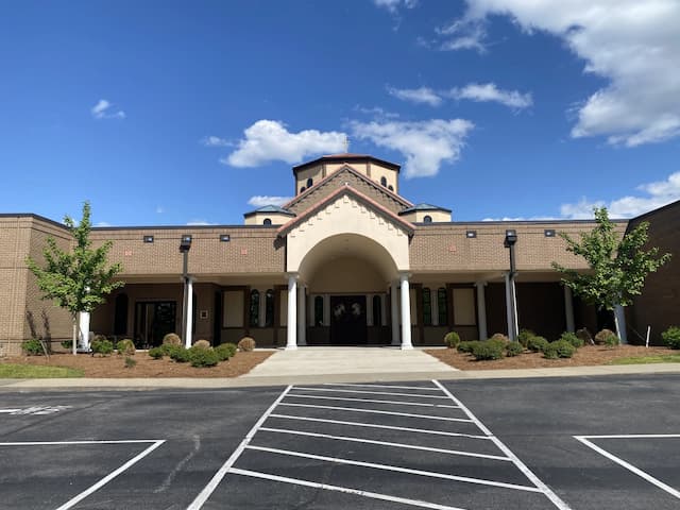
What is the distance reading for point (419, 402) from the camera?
11578 millimetres

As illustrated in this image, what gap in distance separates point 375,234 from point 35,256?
16.3m

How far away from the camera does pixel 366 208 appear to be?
25.8 metres

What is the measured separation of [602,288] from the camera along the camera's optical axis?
21.5 m

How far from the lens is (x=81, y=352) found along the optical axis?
24.4 m

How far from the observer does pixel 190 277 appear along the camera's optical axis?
1050 inches

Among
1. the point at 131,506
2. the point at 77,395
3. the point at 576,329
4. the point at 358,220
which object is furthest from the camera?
the point at 576,329

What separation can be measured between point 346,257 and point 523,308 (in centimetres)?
1170

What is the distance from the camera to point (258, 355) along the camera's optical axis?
2289 centimetres

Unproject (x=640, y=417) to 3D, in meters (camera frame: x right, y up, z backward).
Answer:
(5.80, -3.13, -9.59)

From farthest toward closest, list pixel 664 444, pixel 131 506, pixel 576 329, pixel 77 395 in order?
pixel 576 329 → pixel 77 395 → pixel 664 444 → pixel 131 506

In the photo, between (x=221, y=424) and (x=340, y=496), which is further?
(x=221, y=424)

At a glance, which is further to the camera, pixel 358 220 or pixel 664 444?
pixel 358 220

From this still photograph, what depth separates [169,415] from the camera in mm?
10336

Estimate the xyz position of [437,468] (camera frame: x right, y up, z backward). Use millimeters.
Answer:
(1278, -2800, -6531)

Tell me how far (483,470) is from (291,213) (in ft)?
104

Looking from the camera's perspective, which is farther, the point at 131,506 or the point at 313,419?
the point at 313,419

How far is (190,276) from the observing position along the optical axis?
2659 cm

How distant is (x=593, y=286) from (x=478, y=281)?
30.0ft

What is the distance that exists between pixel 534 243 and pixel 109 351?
2149 cm

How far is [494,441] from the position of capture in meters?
7.88

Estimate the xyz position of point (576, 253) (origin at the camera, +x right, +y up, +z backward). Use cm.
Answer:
(1085, 7, -2280)

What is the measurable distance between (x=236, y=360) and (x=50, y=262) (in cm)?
925
